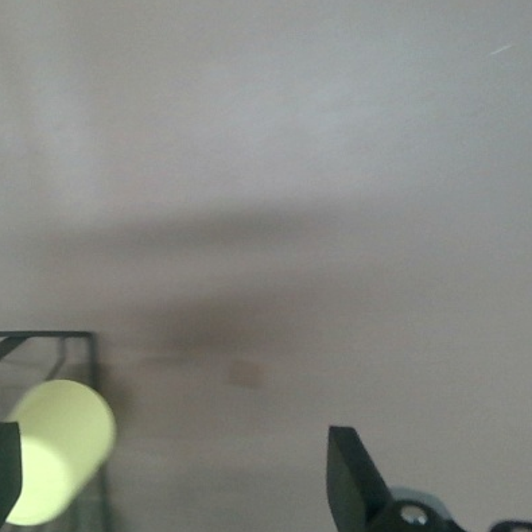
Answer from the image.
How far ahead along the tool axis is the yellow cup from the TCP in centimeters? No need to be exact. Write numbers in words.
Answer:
Eighteen centimetres.
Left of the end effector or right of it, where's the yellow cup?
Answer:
Left.
